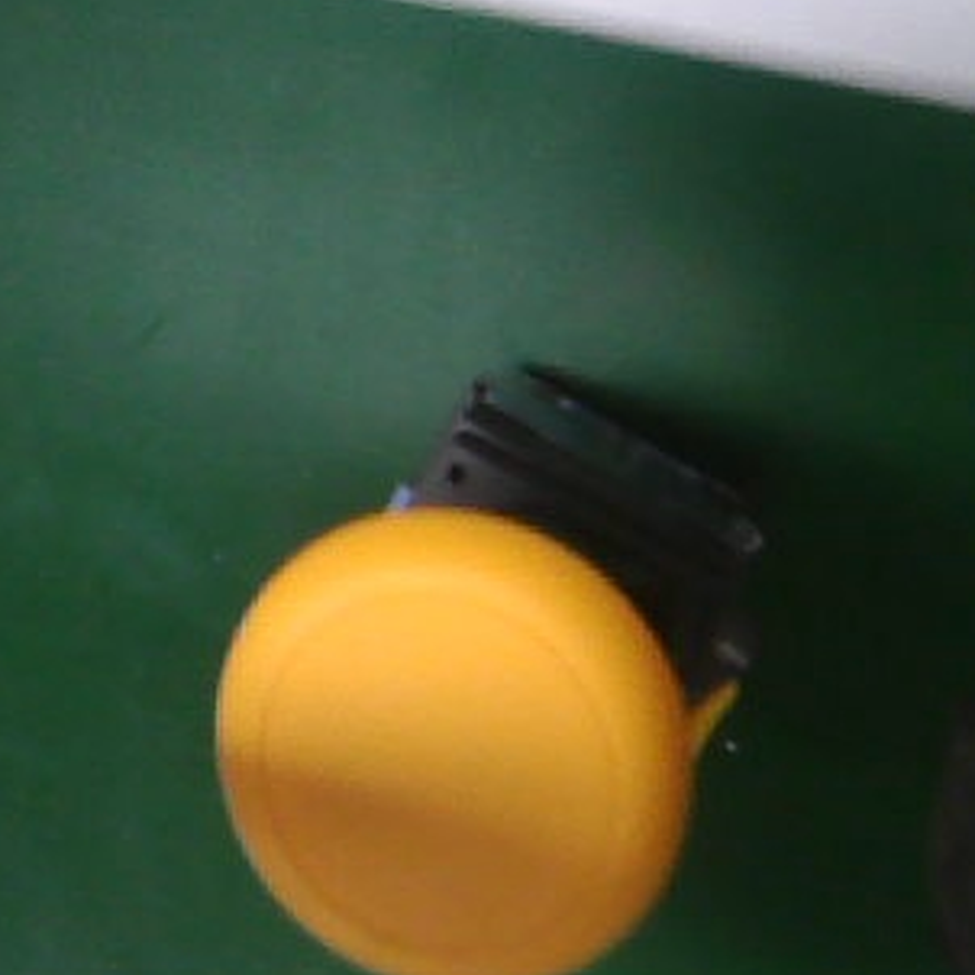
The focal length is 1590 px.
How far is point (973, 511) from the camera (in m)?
0.18
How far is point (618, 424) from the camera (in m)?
0.19
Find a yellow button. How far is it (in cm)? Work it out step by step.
Position in the image: (453, 718)
Opposite edges: (221, 750), (689, 750)
Size in pixels = 689 - 221 = 468 px
Real size ≈ 3.9 cm
Depth = focal length * real size / size in pixels = 1590 * 3.9 / 468 = 13.2 cm
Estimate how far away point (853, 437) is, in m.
0.19
